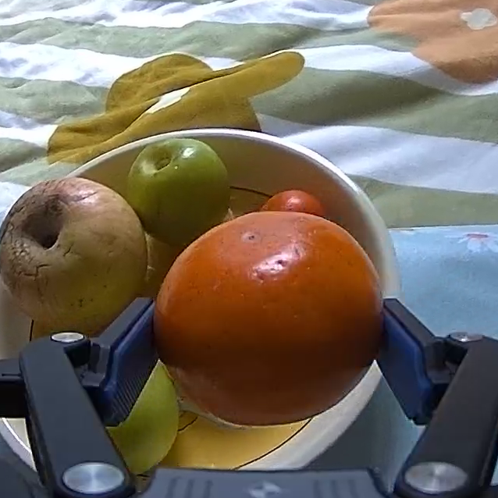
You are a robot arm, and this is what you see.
Suppose scene points in front of the lens get negative z values. Which object's z is the maximum of the two, the orange at <270, 306> or the green apple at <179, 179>?
A: the orange
B: the green apple
A

In pixel coordinates where y counts downward from the top row, which of the orange at <270, 306> or the green apple has the larger y value?
A: the green apple
B: the orange
B

Going sideways from the left border of the picture to the green apple, would the path cross the orange at <270, 306>'s horizontal position?
A: no
B: yes
A

Were this image turned on its side clockwise, would the orange at <270, 306> be shown below or above the green apple?
A: above
B: below
B

Picture a shutter sliding down over the image from the top. Which gets covered first: the orange at <270, 306> or the green apple?
A: the orange
B: the green apple
B

